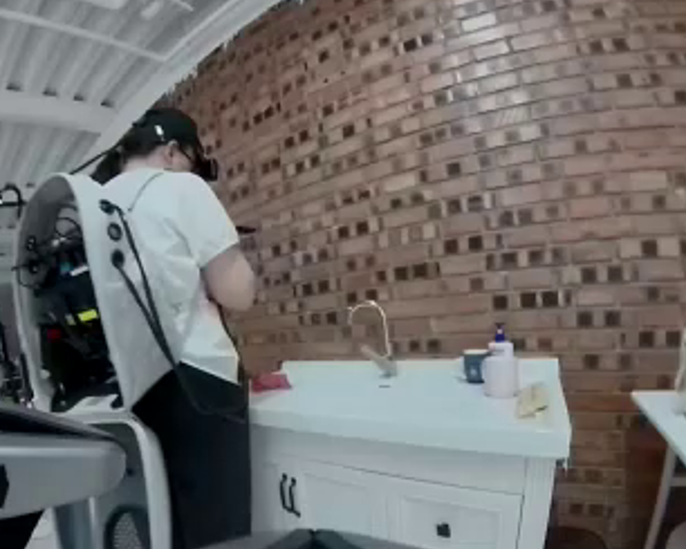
depth of the small dark knob at (442, 529)

57.1 centimeters, roughly.

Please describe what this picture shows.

A person in a white top and a black cap stands beside a white cabinet with a curved faucet and a pump bottle, in front of a patterned brick wall, with robotic equipment in the foreground.

the depth at the brick wall at (541, 144)?

Maybe 91.8 centimeters.

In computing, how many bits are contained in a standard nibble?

Four bits

what's the real distance the brick wall at (541, 144) to the spot at (397, 422)

Approximately 86.7 centimeters.

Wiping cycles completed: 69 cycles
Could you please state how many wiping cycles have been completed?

69 cycles

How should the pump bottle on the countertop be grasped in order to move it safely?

Upright, by its body, avoiding the pump

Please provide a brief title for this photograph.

Washbasin Beside a Brick Wall

